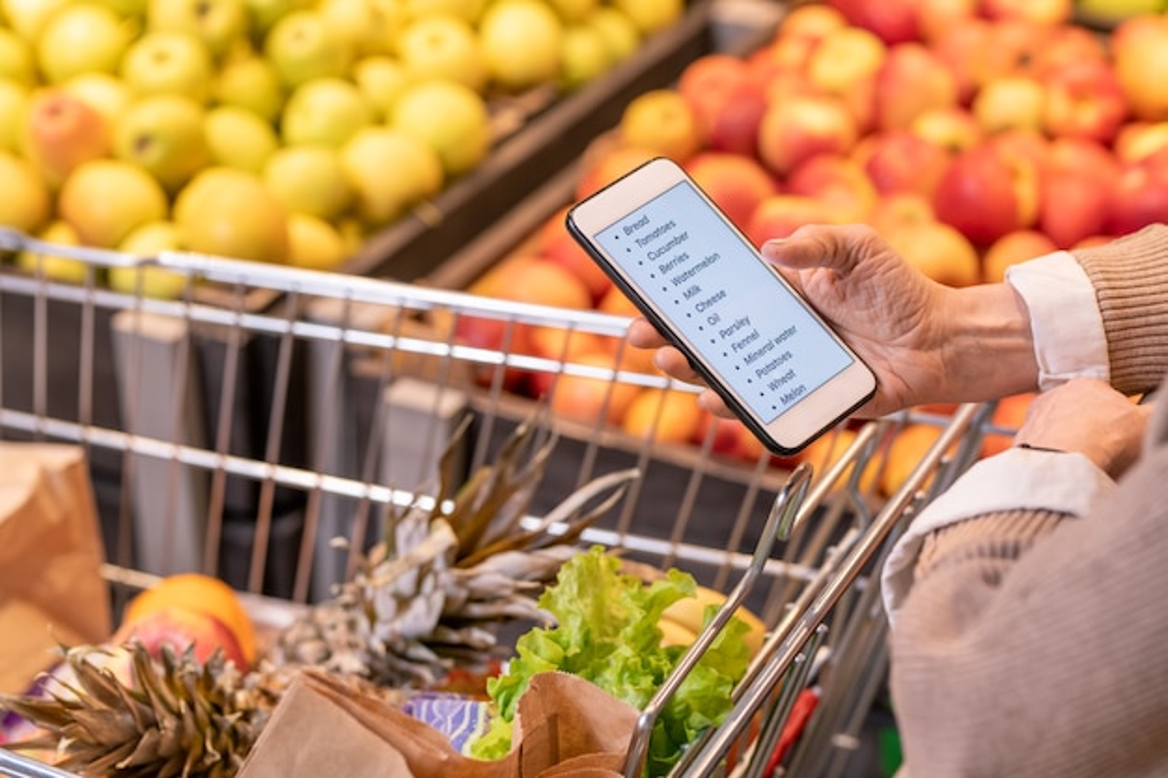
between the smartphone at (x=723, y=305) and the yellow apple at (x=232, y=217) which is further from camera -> the yellow apple
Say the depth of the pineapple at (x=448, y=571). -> 118 cm
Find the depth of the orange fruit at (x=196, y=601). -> 128 cm
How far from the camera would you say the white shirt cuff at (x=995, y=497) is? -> 92 cm
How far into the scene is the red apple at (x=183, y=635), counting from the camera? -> 124 cm
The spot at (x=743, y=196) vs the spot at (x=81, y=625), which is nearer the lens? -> the spot at (x=81, y=625)
